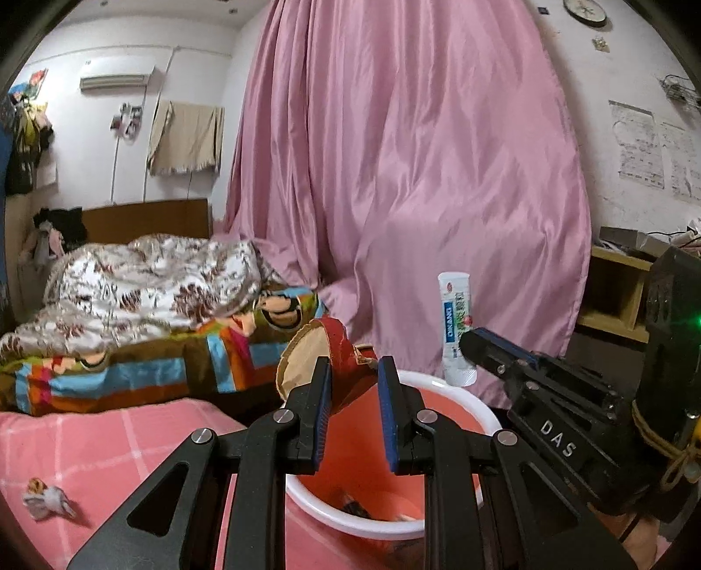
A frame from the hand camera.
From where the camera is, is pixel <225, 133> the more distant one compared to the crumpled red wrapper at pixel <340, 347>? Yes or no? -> yes
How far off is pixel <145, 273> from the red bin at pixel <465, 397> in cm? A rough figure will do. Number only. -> 112
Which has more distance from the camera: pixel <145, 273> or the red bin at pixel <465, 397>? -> pixel <145, 273>
